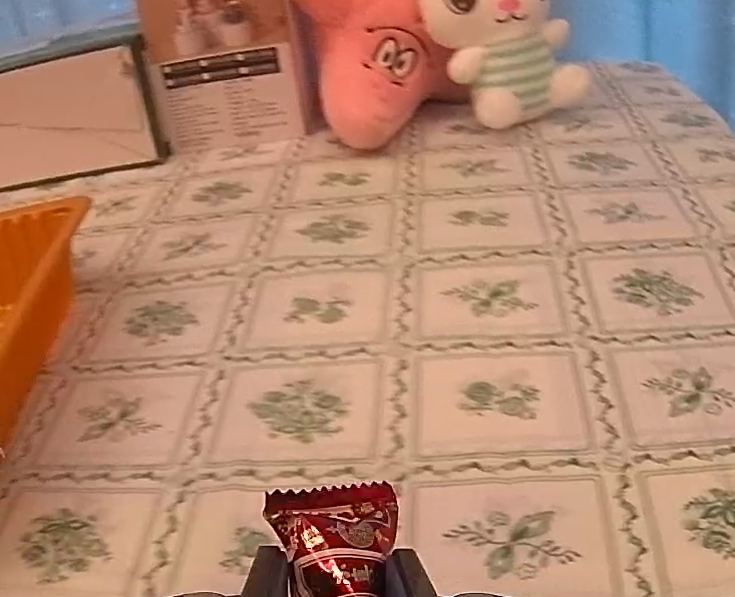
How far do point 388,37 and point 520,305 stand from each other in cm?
32.6

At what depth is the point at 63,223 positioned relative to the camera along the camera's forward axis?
48.6cm

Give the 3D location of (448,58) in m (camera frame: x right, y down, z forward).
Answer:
(0.075, -0.222, 0.666)

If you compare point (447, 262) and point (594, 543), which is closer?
point (594, 543)

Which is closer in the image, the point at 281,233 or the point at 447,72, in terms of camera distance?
the point at 281,233

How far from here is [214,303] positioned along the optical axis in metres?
0.467

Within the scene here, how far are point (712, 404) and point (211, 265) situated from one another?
0.327 metres

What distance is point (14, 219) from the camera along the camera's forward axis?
48.5 cm

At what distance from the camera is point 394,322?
42.6 centimetres

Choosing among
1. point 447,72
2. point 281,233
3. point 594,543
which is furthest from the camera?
point 447,72

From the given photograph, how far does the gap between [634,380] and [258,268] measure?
250mm

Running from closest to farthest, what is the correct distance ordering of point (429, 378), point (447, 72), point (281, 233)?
point (429, 378) < point (281, 233) < point (447, 72)

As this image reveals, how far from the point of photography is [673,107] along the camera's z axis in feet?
2.142

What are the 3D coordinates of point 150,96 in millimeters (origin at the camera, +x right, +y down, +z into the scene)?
(-197, -190, 657)

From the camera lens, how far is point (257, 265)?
1.613 feet

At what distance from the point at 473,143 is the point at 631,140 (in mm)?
134

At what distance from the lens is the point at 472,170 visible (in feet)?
1.872

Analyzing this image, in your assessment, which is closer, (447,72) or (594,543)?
(594,543)

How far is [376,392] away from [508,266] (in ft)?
0.434

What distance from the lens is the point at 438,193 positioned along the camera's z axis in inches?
21.43

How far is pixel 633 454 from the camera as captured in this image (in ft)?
1.049

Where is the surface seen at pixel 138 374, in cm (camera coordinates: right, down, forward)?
(-13.2, 4.2, 41.9)

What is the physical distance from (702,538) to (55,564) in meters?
0.284
